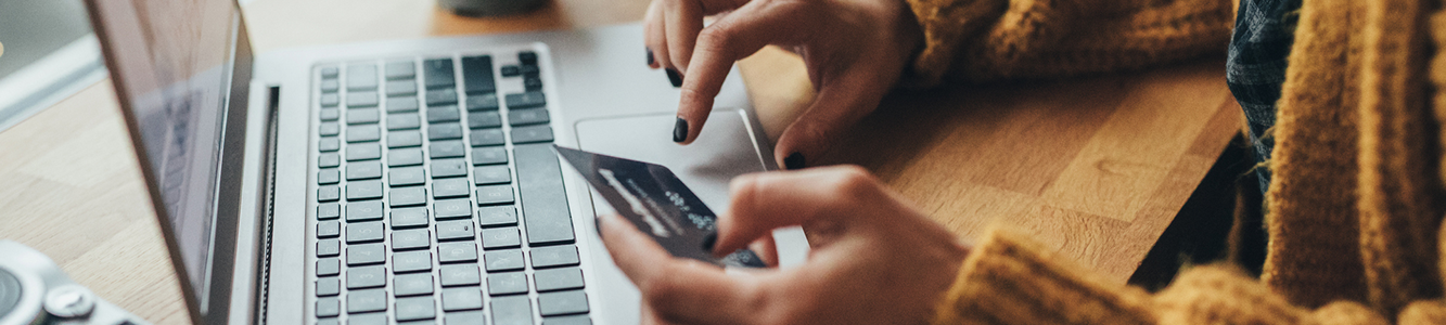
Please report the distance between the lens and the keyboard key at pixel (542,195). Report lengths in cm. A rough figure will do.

47 centimeters

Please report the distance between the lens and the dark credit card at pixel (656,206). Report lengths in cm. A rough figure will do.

44 centimeters

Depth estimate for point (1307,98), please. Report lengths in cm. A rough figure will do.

41 centimeters

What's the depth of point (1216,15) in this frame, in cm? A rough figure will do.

59 centimeters

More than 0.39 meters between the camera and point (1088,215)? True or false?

true

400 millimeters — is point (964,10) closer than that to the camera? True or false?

false

